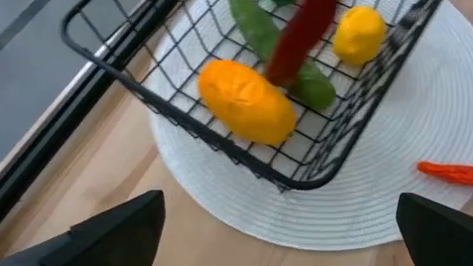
> Swiping on a touchscreen showing this image from the lemon straight over to the orange mango, would the swipe go left or right?
a: right
b: left
b: left
> If a gripper meant to grasp the rightmost of the lemon or the orange mango in the image slipped onto the other one, which did it end up grasping?
a: the lemon
b: the orange mango
b: the orange mango
> Rotating the picture 90 degrees counterclockwise, which would sit farther left, the lemon or the orange mango?
a: the orange mango
b: the lemon
b: the lemon
